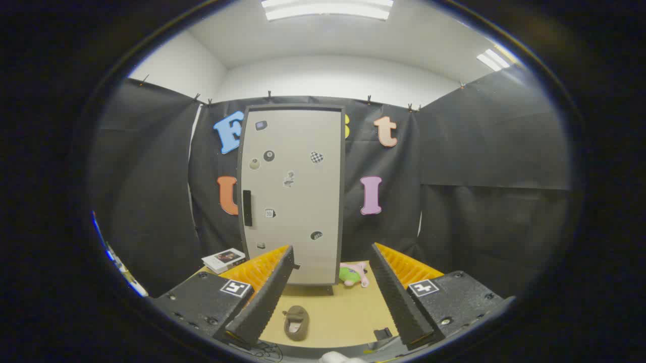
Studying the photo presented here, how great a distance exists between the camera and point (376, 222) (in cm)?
114.2

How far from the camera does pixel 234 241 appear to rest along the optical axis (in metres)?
1.002

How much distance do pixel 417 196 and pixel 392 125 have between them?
68.1cm

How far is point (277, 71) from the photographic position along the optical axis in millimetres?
1116

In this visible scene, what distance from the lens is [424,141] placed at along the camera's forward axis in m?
1.061

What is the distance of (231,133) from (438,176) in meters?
1.540

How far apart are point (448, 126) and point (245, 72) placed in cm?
189.8

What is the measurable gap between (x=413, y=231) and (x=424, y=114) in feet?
3.621

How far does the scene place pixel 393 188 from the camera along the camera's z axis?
115.2 cm

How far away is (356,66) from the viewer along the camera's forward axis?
1154 millimetres

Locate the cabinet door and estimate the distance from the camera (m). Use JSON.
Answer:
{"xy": [291, 193], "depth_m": 0.503}

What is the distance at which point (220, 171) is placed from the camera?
1.009 metres

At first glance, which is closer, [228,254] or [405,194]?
[228,254]

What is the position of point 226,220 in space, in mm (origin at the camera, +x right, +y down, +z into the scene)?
(-748, 313, 1001)

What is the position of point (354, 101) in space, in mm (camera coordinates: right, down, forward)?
(209, -751, 1129)

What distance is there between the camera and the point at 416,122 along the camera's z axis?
44.08 inches

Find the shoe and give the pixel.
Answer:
(296, 323)

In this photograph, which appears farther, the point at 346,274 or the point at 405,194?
the point at 405,194
